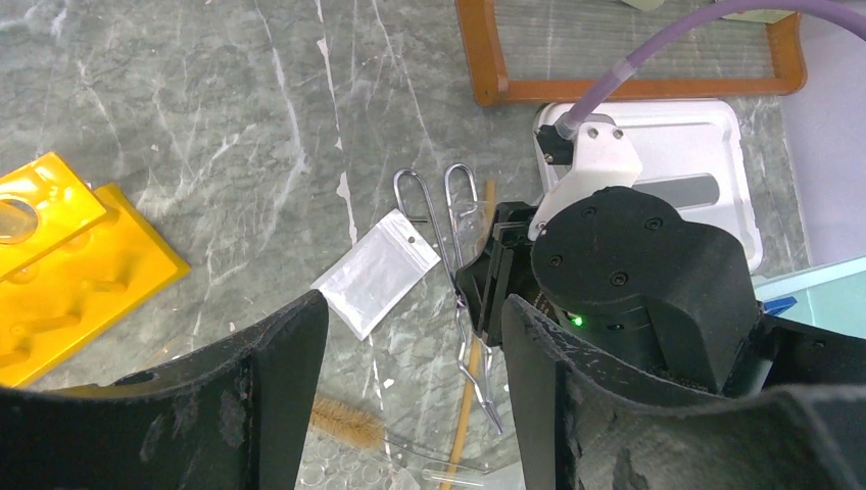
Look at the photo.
Would sliding the white packet at pixel [368, 281] a little leftward in the image bring it nearer to the tube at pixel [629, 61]?
no
If a robot that mixes up left and right were told to grab the one on the right in this view, which of the tube or the white packet at pixel [368, 281] would it grab?
the white packet
Suppose a depth-based mist overlay is applied to the picture. Which of the white packet at pixel [368, 281] or the tube would be hidden more by the mist?
the white packet
Viewed upside down, would the white packet at pixel [368, 281] look lower in the photo than the tube?
no
Consider two claims. First: the tube is farther from the lens than the white packet at pixel [368, 281]. Second: the white packet at pixel [368, 281] is farther from the lens than the tube. Which one is wrong, the first claim or the second claim?
the first claim
